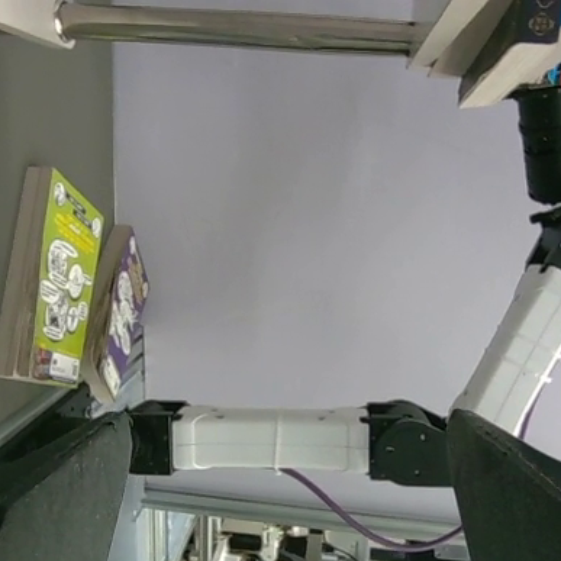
the slim metal leg at pixel (148,25) forward separation from the fingertips along the tool axis ... 38 centimetres
the slim metal leg at pixel (148,25) sideways correction ... left: 11 centimetres
